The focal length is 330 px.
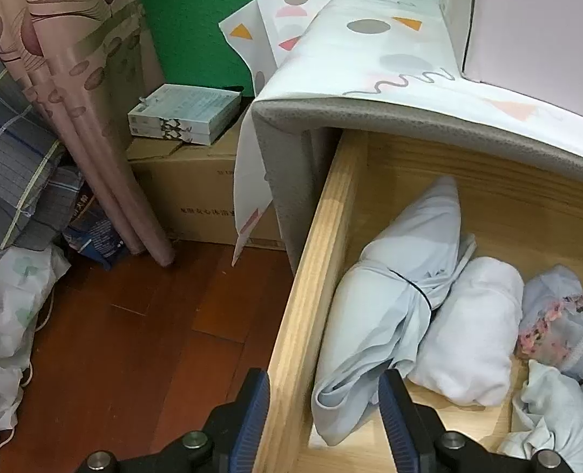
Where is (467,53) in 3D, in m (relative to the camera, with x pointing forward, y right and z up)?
(0.137, 0.087, 0.100)

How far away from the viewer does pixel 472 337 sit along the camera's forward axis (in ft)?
0.52

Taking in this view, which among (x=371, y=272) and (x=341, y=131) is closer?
(x=371, y=272)

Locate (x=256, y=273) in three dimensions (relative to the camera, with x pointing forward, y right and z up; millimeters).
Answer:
(613, -65, -68)

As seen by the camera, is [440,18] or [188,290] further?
[188,290]

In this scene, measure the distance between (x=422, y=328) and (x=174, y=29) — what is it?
611 millimetres

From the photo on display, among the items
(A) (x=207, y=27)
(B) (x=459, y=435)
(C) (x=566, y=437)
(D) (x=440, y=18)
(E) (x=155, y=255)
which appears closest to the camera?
(B) (x=459, y=435)

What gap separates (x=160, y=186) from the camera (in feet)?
1.81

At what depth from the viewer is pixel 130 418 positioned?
18.90 inches

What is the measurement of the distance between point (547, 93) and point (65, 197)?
668 millimetres

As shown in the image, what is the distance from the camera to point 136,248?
2.119 ft

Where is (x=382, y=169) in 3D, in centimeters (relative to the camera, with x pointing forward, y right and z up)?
(28.9, 8.1, 6.3)

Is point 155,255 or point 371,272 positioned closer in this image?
point 371,272

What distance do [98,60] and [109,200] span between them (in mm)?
276

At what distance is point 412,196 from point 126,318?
58.4 centimetres

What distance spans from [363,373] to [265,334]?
40.6 cm

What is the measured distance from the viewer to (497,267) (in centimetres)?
17.7

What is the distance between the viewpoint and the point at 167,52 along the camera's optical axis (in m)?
0.53

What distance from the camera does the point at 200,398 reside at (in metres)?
0.49

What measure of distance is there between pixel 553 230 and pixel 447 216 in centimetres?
14.8

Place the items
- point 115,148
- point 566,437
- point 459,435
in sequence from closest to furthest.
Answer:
point 459,435
point 566,437
point 115,148

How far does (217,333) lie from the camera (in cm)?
55.3

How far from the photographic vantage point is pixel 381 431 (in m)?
0.17
